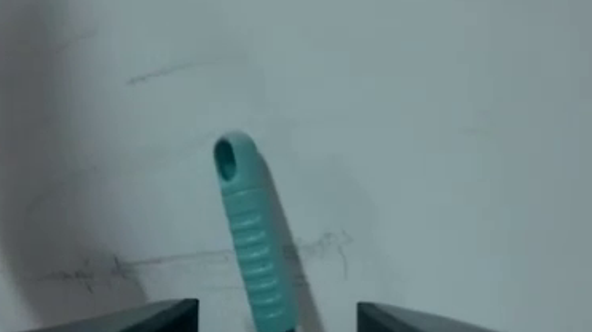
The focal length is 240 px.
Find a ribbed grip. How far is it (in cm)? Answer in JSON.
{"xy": [238, 163], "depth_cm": 10.7}
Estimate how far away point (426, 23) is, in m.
0.101
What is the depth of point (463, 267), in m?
0.128
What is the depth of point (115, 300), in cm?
15.4
